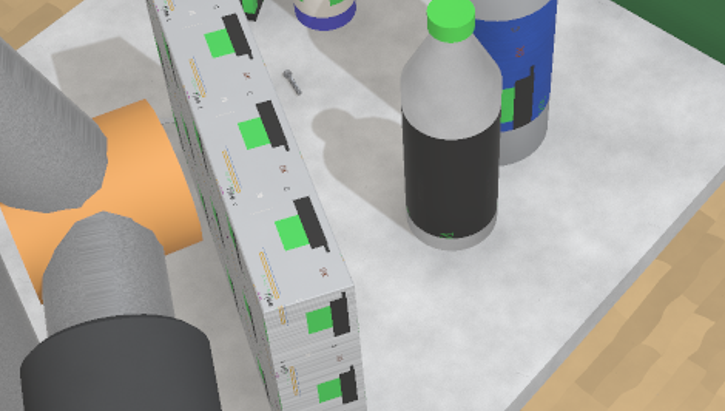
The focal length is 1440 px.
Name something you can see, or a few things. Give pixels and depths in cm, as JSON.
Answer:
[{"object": "box", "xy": [258, 203], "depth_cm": 81.0}, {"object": "bottle", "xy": [451, 130], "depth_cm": 93.4}]

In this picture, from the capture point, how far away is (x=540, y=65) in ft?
3.337

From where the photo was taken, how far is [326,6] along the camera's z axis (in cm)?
116.0

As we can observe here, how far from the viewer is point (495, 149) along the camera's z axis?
97.7 cm

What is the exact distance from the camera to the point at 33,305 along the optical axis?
1.032m

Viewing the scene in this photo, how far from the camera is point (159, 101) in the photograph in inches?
45.00

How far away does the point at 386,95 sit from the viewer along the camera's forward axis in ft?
3.725

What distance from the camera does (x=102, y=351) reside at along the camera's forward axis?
1.743 ft

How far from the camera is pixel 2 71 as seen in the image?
20.95 inches
